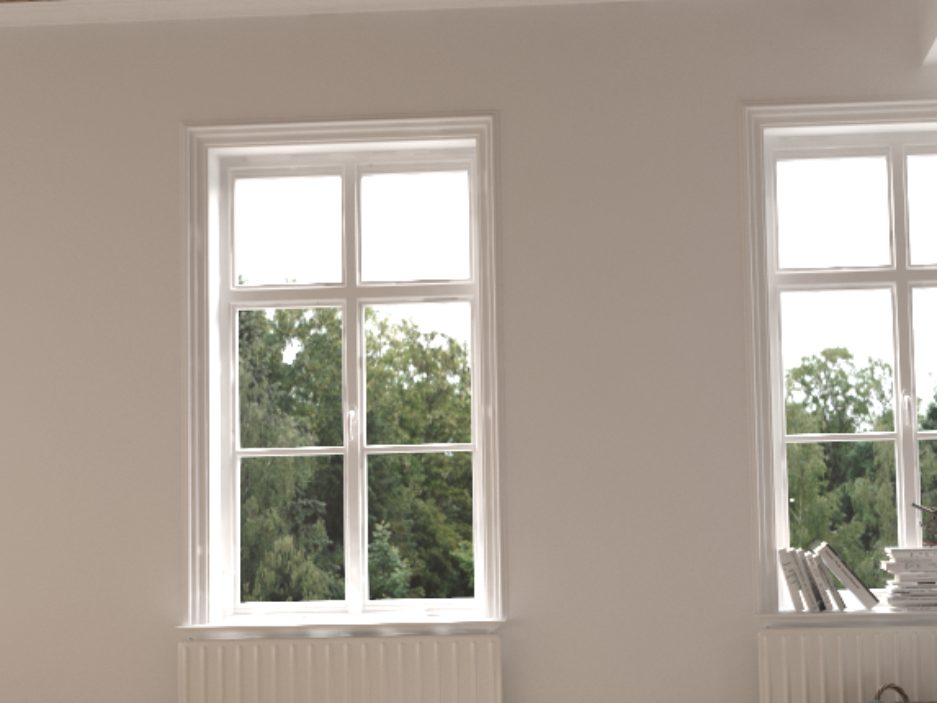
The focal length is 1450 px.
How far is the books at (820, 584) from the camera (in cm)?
548.4
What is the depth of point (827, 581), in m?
5.42
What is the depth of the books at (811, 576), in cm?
548.2
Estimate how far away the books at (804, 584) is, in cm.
548.1
